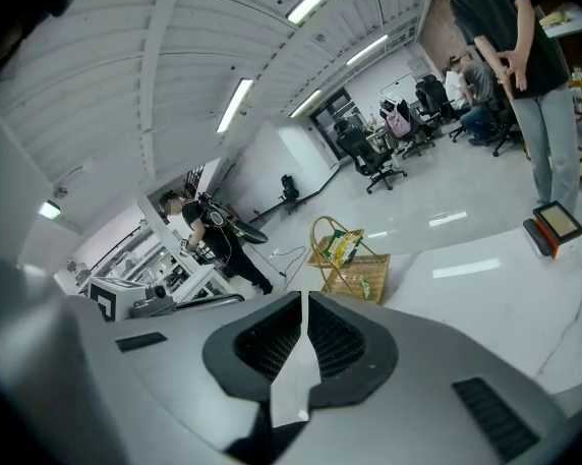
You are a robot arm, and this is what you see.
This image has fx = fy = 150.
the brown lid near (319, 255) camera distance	not in the image
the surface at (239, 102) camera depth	1.90 meters
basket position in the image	(356, 268)
